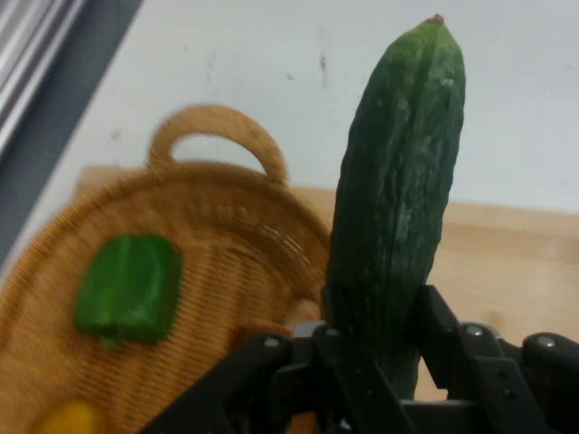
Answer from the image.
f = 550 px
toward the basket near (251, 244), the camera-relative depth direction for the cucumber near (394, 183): farther
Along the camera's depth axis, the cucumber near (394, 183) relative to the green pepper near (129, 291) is closer.
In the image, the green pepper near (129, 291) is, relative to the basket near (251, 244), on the left.
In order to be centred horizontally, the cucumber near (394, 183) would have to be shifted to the left.
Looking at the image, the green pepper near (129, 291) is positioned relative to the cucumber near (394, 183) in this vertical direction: down.
